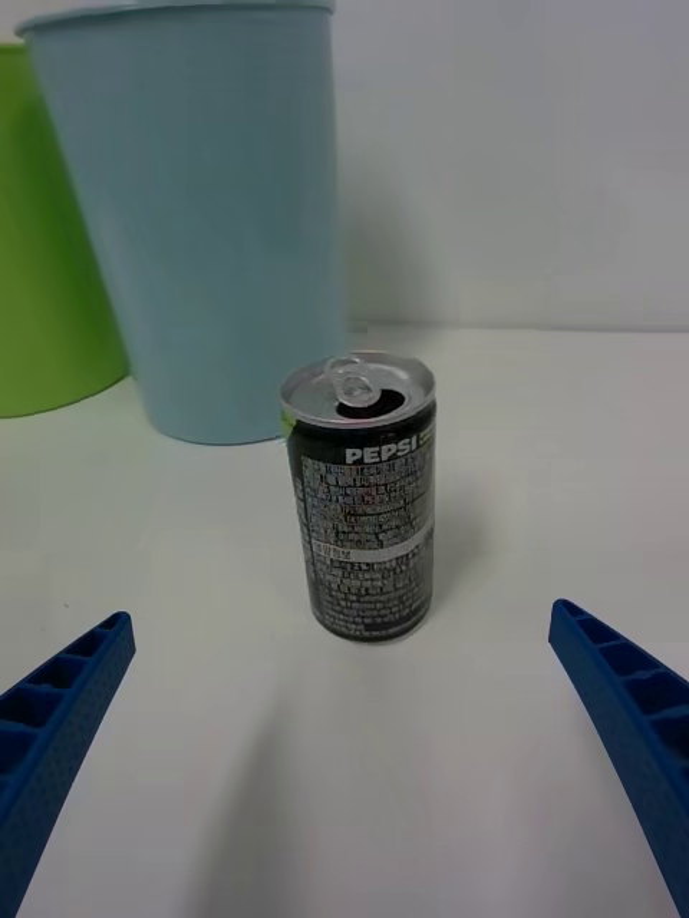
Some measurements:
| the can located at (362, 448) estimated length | 4.4 inches |
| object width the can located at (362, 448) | 1.9 inches |
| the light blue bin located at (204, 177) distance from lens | 10.7 inches |
